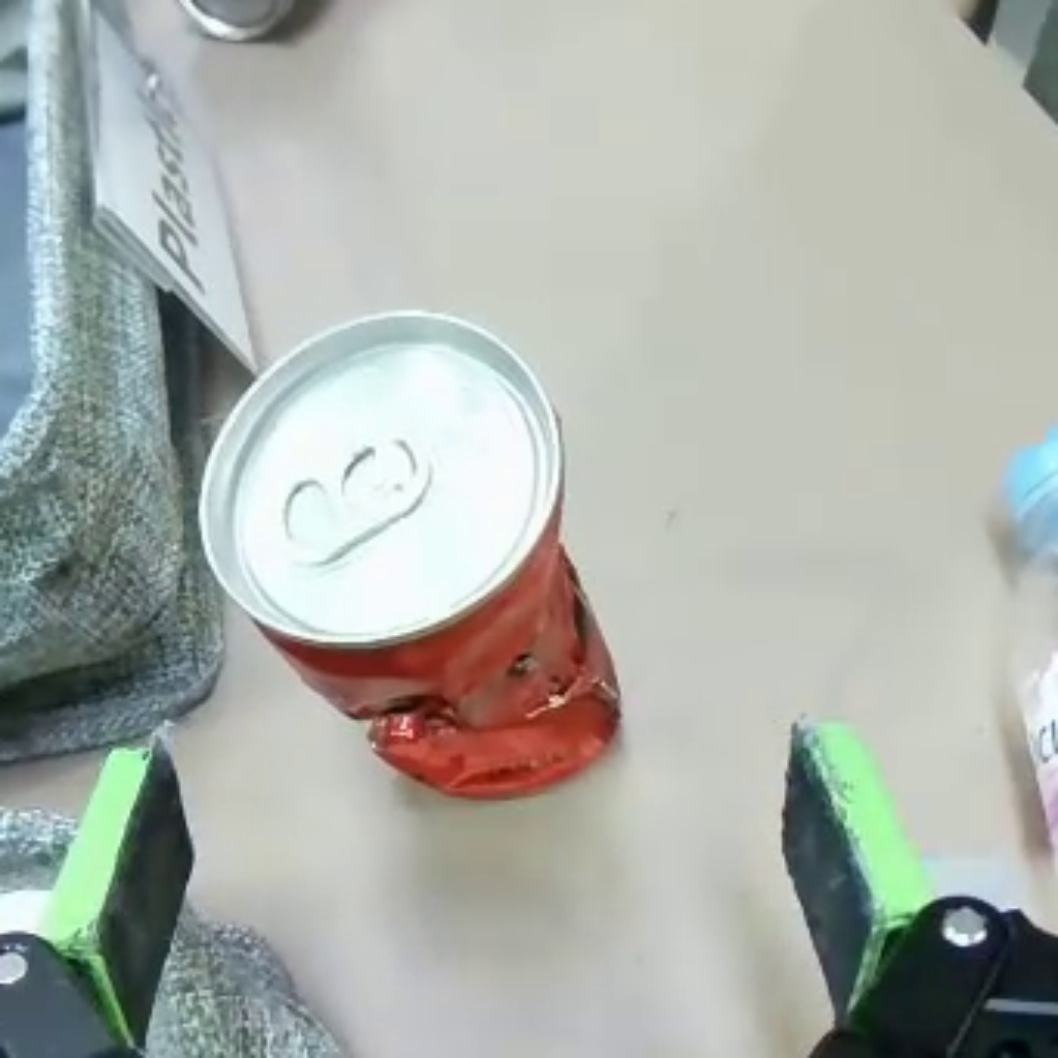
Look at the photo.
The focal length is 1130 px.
I need the width of the crushed red can. Report lengths in cm.
roughly 4.5 centimetres
